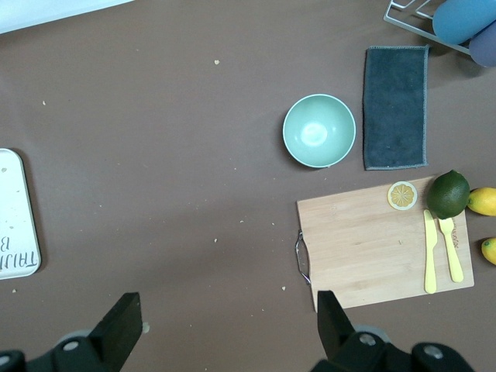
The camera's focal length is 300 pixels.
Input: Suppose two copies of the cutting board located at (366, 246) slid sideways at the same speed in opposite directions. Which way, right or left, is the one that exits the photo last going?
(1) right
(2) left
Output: (2) left
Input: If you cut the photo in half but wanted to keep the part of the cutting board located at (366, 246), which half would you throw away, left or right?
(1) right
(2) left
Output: (2) left
